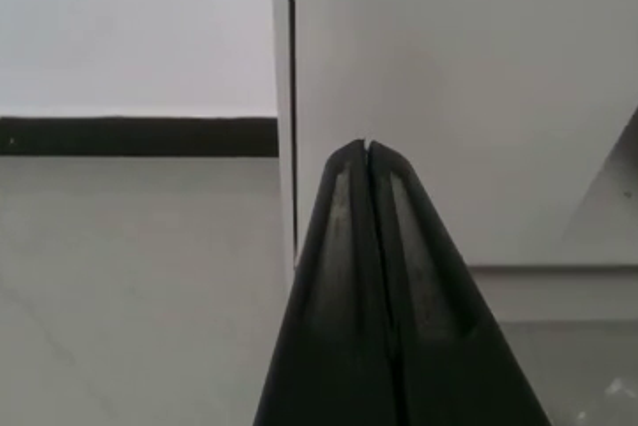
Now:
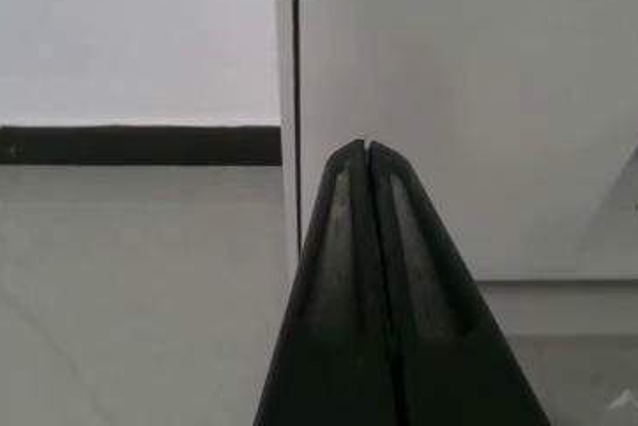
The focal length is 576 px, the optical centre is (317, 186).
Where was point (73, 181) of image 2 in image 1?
[71, 172]
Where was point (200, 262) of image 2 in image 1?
[197, 252]
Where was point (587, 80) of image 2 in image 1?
[574, 65]
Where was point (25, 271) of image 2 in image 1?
[24, 260]
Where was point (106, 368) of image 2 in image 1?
[105, 355]
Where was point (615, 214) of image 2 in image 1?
[605, 202]
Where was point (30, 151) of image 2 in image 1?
[29, 142]
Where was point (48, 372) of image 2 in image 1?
[47, 358]
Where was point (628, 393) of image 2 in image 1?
[619, 381]
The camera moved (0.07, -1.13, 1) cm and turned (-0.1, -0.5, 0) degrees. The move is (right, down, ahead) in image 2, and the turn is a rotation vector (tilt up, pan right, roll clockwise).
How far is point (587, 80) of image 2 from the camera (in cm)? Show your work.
Same point in image 1: (574, 65)
Lens distortion: small
Without the rotation = (574, 65) rotated by (0.1, 0.5, 0) degrees = (580, 63)
Disparity in y = 63 - 80 = -17 px
Pixels from centre = 63 - 186 = -123 px
Depth = (focal length * move down - pixels from centre * move ahead) / disparity = (576 * (-1.13) - (-123) * 1) / (-17) = (-650.88 - (-123)) / (-17) = -527.88 / (-17) = 31.1 cm
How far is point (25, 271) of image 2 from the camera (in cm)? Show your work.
Same point in image 1: (24, 260)
Lens distortion: small
Without the rotation = (24, 260) rotated by (0.1, 0.5, 0) degrees = (30, 259)
Disparity in y = 259 - 271 = -12 px
Pixels from centre = 259 - 186 = 73 px
Depth = (focal length * move down - pixels from centre * move ahead) / disparity = (576 * (-1.13) - 73 * 1) / (-12) = (-650.88 - 73) / (-12) = -723.88 / (-12) = 60.3 cm
